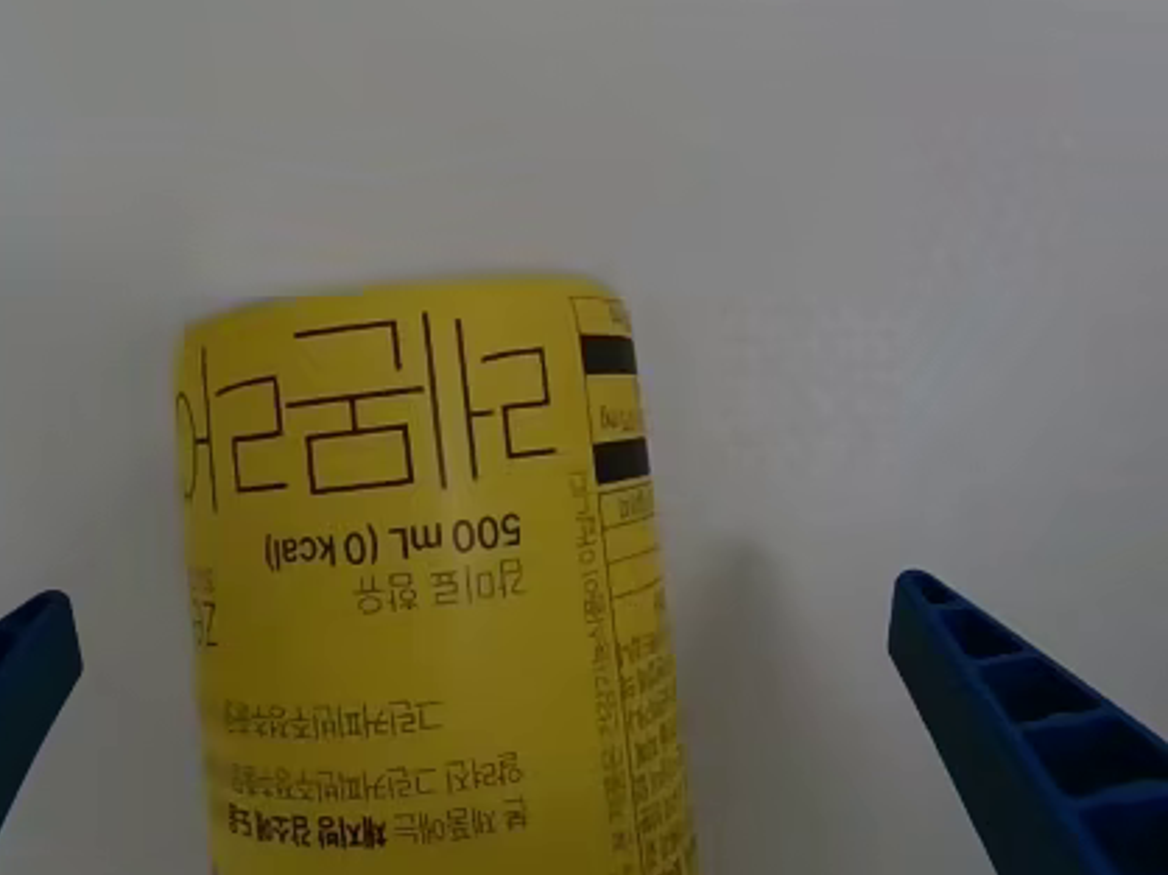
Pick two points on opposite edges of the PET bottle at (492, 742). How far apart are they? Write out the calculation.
Real size: about 5.9 cm
Edges: (205, 767), (681, 726)
Size in pixels = sqrt((681 - 205)^2 + (767 - 726)^2) = 478 px
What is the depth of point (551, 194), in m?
0.187
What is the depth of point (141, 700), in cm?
18.3
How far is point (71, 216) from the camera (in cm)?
19.5
